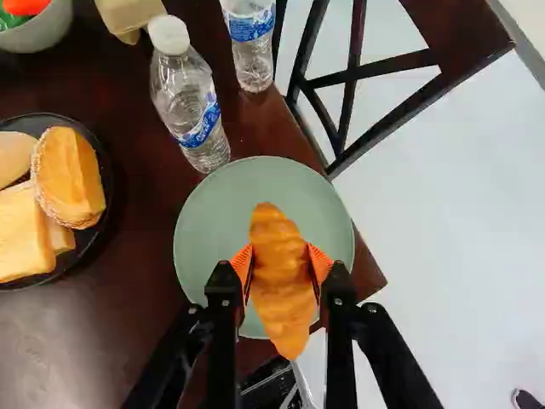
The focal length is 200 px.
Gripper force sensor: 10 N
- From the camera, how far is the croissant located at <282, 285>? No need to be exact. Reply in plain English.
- Along the camera's viewing axis, the croissant located at <282, 285> is 166 mm out.
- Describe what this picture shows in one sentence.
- A black gripper with orange fingertips holds a croissant over a pale green plate on a dark wooden table, with water bottles and a dark plate of bread nearby.
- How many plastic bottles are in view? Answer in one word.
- Two
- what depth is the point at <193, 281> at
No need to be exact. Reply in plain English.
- The z-distance from the camera to the point at <193, 281> is 275 mm.
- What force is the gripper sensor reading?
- 10 N
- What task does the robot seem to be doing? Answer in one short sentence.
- It seems to be moving a piece of bread to or from a plate.
